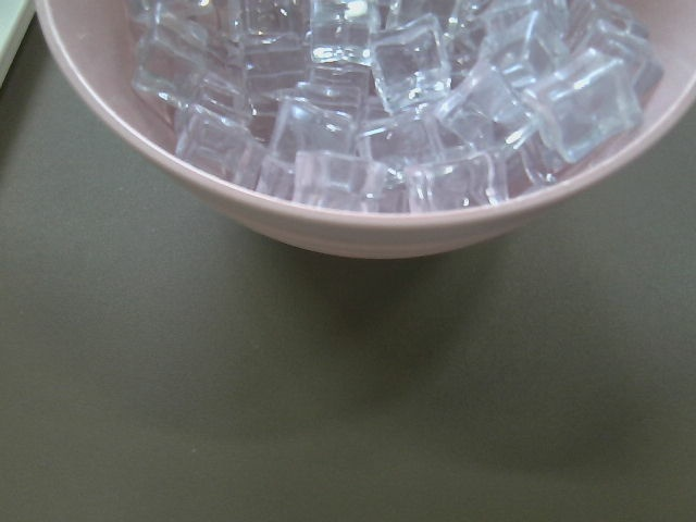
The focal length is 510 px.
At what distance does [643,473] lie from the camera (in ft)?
0.596

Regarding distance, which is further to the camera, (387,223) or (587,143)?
(587,143)

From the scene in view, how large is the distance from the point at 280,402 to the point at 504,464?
0.277 ft

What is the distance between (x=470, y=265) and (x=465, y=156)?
0.068 m

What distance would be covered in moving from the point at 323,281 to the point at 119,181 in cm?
10.1

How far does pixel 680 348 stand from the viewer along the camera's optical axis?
0.198 metres

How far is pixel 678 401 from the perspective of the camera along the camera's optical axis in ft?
0.625

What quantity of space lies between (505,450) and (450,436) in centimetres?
2.0

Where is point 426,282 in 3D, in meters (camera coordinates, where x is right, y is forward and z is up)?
(0.032, 0.206, -0.007)

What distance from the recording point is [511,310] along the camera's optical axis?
203mm

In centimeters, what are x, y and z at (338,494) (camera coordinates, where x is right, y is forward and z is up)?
(-0.3, 17.9, -8.1)

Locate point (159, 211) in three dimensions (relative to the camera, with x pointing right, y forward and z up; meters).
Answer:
(-0.081, 0.216, 0.022)

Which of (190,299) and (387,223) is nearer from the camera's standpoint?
(387,223)

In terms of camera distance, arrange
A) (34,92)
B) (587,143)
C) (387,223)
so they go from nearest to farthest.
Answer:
1. (387,223)
2. (587,143)
3. (34,92)

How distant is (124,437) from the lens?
7.28 inches

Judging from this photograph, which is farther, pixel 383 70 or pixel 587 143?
pixel 383 70

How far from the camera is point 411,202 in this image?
0.149m

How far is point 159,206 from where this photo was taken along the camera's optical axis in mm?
217

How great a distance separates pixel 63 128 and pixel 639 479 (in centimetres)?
27.7

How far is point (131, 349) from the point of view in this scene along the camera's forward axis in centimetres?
19.6

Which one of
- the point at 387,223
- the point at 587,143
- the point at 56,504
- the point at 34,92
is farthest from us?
the point at 34,92

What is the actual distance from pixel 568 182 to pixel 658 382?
11.9 cm

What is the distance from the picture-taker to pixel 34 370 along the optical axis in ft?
0.634
